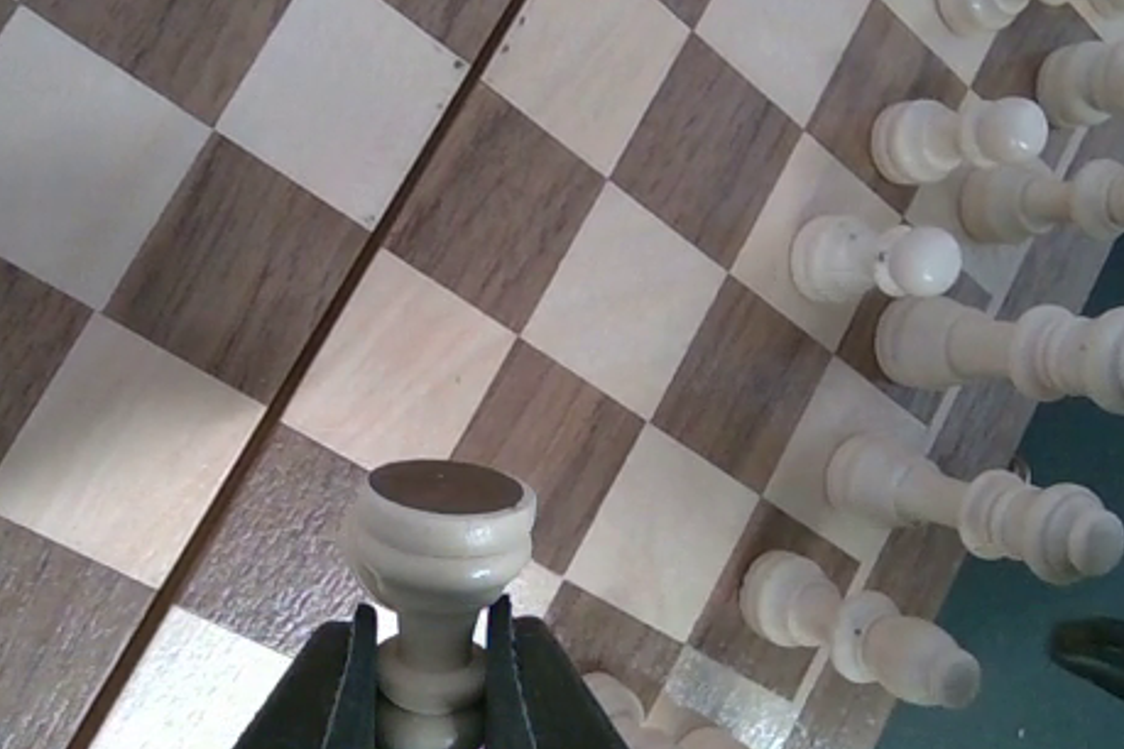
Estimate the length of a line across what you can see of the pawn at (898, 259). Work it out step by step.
Actual span ≈ 2.8 cm
Edge pixels: (792, 259), (961, 259)
Apparent span = 961 - 792 = 169 px
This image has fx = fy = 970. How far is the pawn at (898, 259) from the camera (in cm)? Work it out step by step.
Distance from the camera = focal length × actual span / apparent span = 970 × 2.8 / 169 = 16.1 cm
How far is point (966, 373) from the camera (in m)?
0.17
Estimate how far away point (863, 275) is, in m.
0.17
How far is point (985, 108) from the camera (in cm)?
16.2
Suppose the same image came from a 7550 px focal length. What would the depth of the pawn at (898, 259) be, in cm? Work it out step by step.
Distance from the camera = focal length × actual span / apparent span = 7550 × 2.8 / 169 = 125.1 cm
